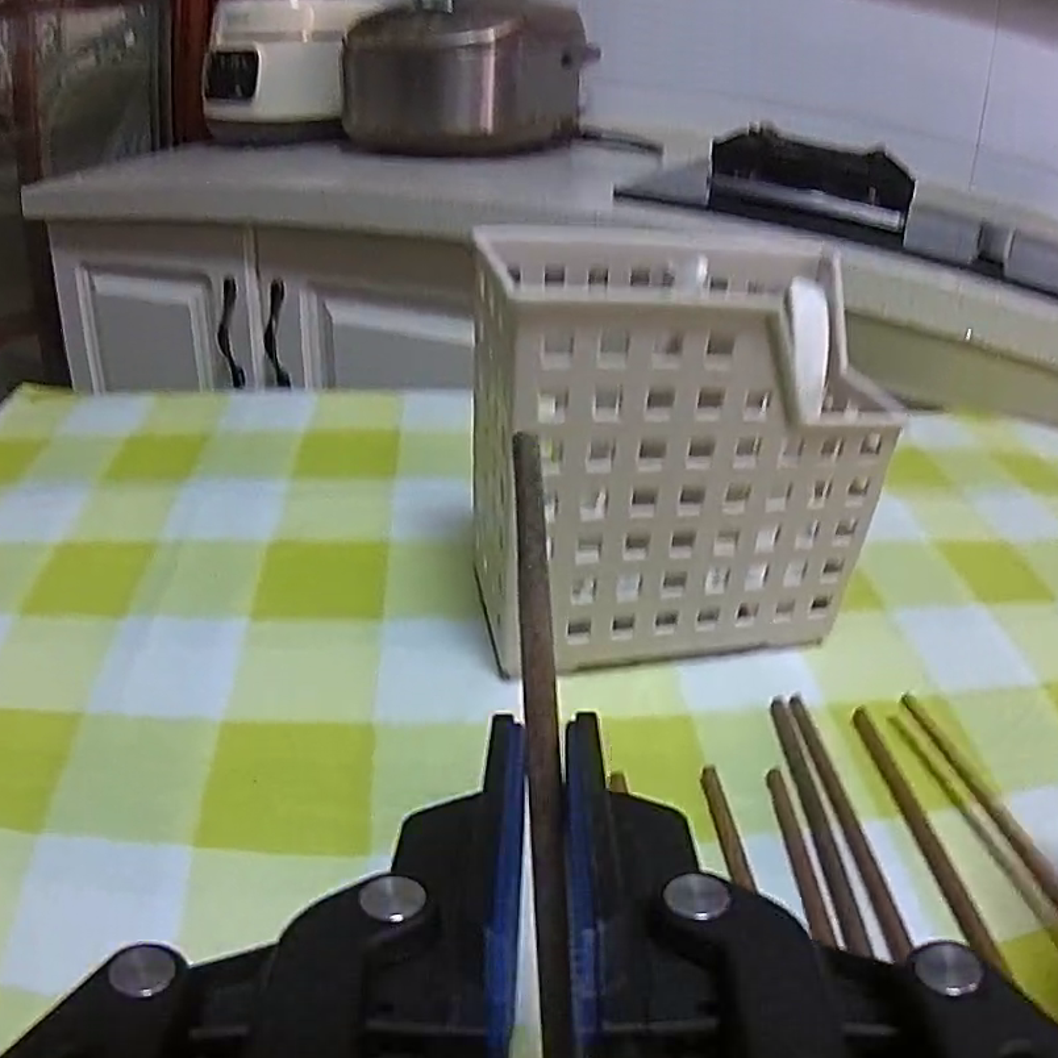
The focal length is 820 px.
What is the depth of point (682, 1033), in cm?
6.4
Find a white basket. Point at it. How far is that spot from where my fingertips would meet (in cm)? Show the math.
Where the fingertips would meet: pixel (545, 754), depth ≈ 13.1 cm
White basket: pixel (713, 511), depth ≈ 27.5 cm
Forward = object depth − fingertip depth = 27.5 − 13.1 = 14.4 cm
Right of the fingertips ≈ 5.7 cm
Down from the fingertips ≈ -4.5 cm
Distance = √(forward² + right² + down²) = √(14.4² + 5.7² + (-4.5)²) = 16.1 cm
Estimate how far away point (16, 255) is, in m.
1.01
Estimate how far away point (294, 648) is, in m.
0.31
